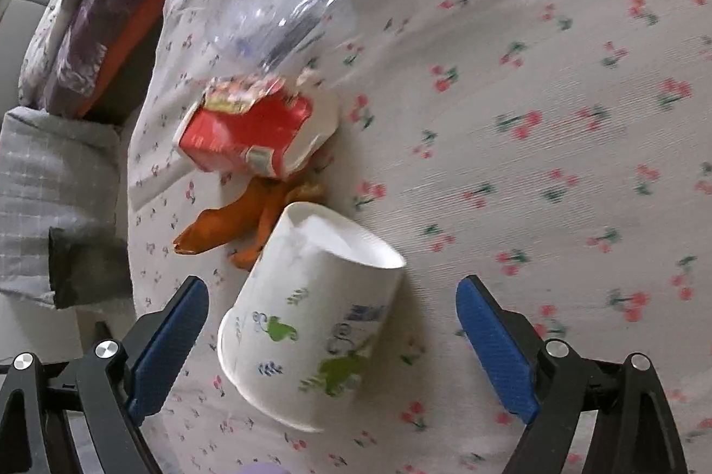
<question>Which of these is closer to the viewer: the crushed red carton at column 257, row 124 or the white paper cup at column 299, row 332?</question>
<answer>the white paper cup</answer>
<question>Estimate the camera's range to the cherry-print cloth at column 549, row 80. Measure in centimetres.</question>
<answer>10.7 centimetres</answer>
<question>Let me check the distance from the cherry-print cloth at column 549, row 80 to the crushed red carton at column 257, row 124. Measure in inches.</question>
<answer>5.1 inches</answer>
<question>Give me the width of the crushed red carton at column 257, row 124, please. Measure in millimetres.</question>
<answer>47 millimetres</answer>
